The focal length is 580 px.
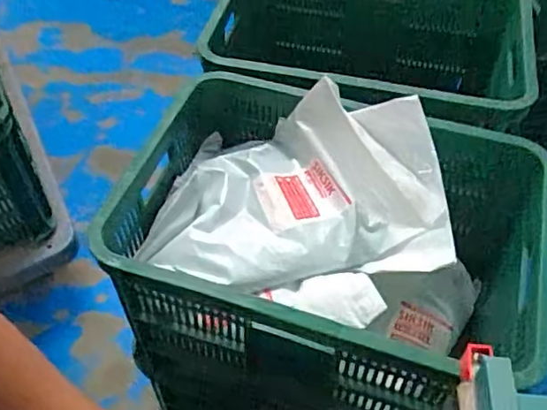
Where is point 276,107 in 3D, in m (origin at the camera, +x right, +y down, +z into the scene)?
(0.004, -0.143, 0.842)

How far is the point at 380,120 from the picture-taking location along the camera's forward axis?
775 mm

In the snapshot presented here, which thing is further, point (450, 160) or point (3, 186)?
point (3, 186)

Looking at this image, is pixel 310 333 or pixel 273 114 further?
pixel 273 114

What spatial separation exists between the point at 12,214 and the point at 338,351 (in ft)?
2.356

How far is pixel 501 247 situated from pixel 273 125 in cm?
39.1

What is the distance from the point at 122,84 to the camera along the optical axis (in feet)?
5.506

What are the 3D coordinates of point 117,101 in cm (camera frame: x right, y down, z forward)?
(-45.1, -30.0, 165.6)

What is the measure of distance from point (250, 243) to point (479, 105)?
382 millimetres

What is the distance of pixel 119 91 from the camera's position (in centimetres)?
167.2

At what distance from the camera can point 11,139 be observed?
3.124 ft

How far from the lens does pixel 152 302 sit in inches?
27.34

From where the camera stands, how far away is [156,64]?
176.7 cm

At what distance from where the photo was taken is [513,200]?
31.92 inches

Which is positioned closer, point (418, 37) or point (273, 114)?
point (273, 114)

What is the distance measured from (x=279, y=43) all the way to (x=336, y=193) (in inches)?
22.03

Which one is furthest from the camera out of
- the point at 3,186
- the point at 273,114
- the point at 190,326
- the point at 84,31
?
the point at 84,31

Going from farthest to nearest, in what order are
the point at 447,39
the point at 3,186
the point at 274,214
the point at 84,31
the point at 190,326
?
the point at 84,31 > the point at 447,39 > the point at 3,186 > the point at 274,214 > the point at 190,326

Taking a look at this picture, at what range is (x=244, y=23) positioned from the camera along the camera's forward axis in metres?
1.217

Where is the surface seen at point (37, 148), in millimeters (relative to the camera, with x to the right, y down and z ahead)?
(-519, -125, 1260)

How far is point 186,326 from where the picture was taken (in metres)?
0.707

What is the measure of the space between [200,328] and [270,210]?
185 mm

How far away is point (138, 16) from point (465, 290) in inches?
62.44
